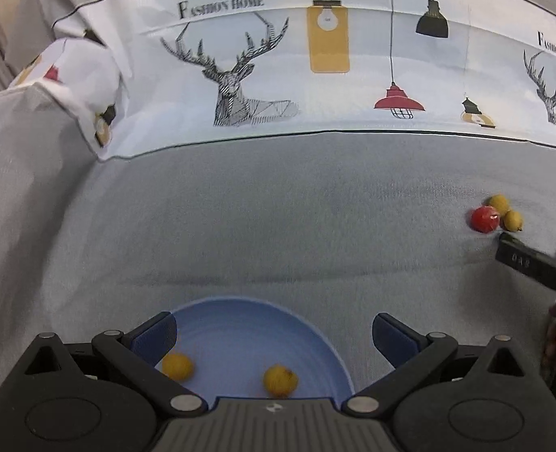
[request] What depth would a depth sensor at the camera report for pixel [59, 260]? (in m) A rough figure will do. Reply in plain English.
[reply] From the lens, pixel [59, 260] is about 0.29 m away.
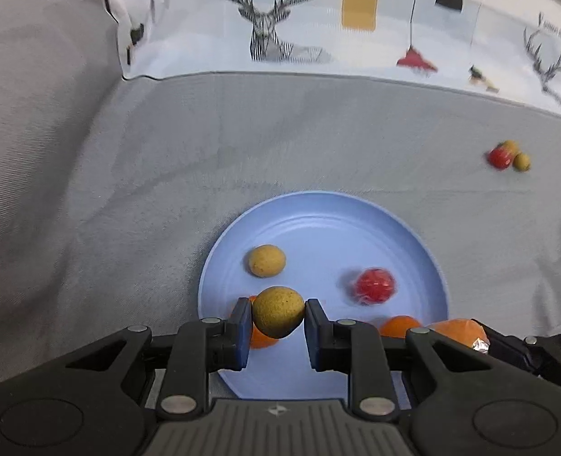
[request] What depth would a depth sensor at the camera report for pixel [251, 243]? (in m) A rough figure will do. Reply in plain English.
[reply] From the lens, pixel [251, 243] is about 0.27 m away.
